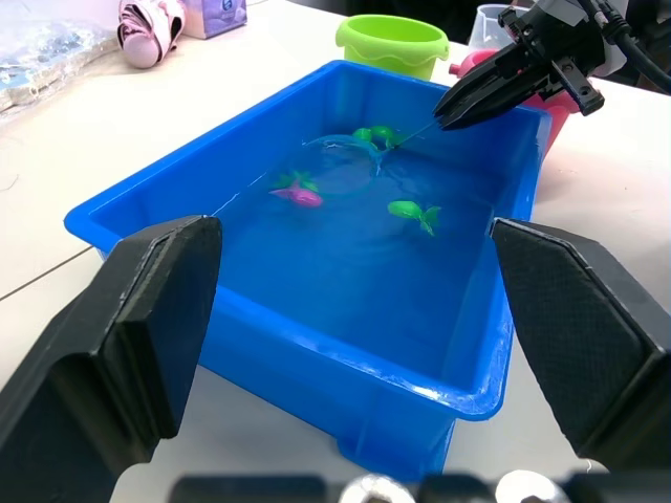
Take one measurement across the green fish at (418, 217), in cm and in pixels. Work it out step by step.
Real span ~ 3.4 cm
Endpoints: (389, 212), (437, 221)
Span in pixels = sqrt((437 - 389)**2 + (221 - 212)**2) = 49 px
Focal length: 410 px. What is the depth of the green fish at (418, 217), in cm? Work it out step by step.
Depth = focal length * real span / span in pixels = 410 * 3.4 / 49 = 28.4 cm
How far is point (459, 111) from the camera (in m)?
0.284
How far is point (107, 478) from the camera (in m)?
0.060
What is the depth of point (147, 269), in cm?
6.4
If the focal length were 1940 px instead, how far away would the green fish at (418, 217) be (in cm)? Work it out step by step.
Depth = focal length * real span / span in pixels = 1940 * 3.4 / 49 = 134.6 cm
